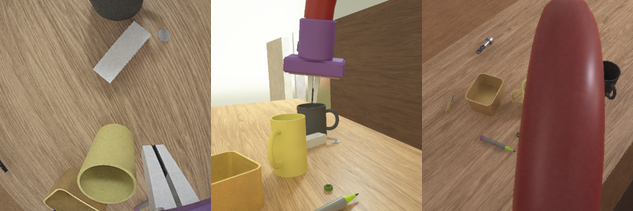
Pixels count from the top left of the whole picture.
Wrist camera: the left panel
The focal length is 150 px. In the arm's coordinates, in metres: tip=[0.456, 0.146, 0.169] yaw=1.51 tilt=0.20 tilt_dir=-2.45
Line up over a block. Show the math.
Block: at (122, 51)
Spot straight below the gripper: (139, 107)
Error right in the picture ≈ -0.028 m
Error up in the picture ≈ 0.083 m
Picture right, in the arm's axes = (cos(yaw), sin(yaw)) = (cos(1.51), sin(1.51)) = (0.061, 0.998)
Picture up, in the arm's axes = (-sin(yaw), cos(yaw)) = (-0.998, 0.061)
Move = error right × picture right + error up × picture up = -0.028 × (0.061, 0.998) + 0.083 × (-0.998, 0.061) = (-0.085, -0.023) m
Goal = tip + move = (0.456, 0.146) + (-0.085, -0.023) = (0.371, 0.123) m
Distance to move = √((-0.085)² + (-0.023)²) = 0.088 m
Lined up already (within 0.02 m)? 0.088 ≥ 0.02, so no
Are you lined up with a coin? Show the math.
Coin: at (164, 35)
Spot straight below the gripper: (139, 107)
Error right in the picture ≈ 0.037 m
Error up in the picture ≈ 0.115 m
Picture right, in the arm's axes = (cos(yaw), sin(yaw)) = (cos(1.51), sin(1.51)) = (0.061, 0.998)
Picture up, in the arm's axes = (-sin(yaw), cos(yaw)) = (-0.998, 0.061)
Move = error right × picture right + error up × picture up = 0.037 × (0.061, 0.998) + 0.115 × (-0.998, 0.061) = (-0.113, 0.044) m
Goal = tip + move = (0.456, 0.146) + (-0.113, 0.044) = (0.343, 0.190) m
Distance to move = √((-0.113)² + 0.044²) = 0.121 m
Lined up (within 0.02 m)? 0.121 ≥ 0.02, so no
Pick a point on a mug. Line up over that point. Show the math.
Mug: at (108, 177)
Spot straight below the gripper: (139, 107)
Error right in the picture ≈ -0.042 m
Error up in the picture ≈ -0.094 m
Picture right, in the arm's axes = (cos(yaw), sin(yaw)) = (cos(1.51), sin(1.51)) = (0.061, 0.998)
Picture up, in the arm's axes = (-sin(yaw), cos(yaw)) = (-0.998, 0.061)
Move = error right × picture right + error up × picture up = -0.042 × (0.061, 0.998) + (-0.094) × (-0.998, 0.061) = (0.091, -0.048) m
Goal = tip + move = (0.456, 0.146) + (0.091, -0.048) = (0.547, 0.098) m
Distance to move = √(0.091² + (-0.048)²) = 0.103 m
Lined up already (within 0.02 m)? 0.103 ≥ 0.02, so no
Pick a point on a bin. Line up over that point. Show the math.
Bin: at (69, 202)
Spot straight below the gripper: (139, 107)
Error right in the picture ≈ -0.137 m
Error up in the picture ≈ -0.231 m
Picture right, in the arm's axes = (cos(yaw), sin(yaw)) = (cos(1.51), sin(1.51)) = (0.061, 0.998)
Picture up, in the arm's axes = (-sin(yaw), cos(yaw)) = (-0.998, 0.061)
Move = error right × picture right + error up × picture up = -0.137 × (0.061, 0.998) + (-0.231) × (-0.998, 0.061) = (0.222, -0.151) m
Goal = tip + move = (0.456, 0.146) + (0.222, -0.151) = (0.678, -0.005) m
Distance to move = √(0.222² + (-0.151)²) = 0.268 m
Lined up already (within 0.02 m)? 0.268 ≥ 0.02, so no
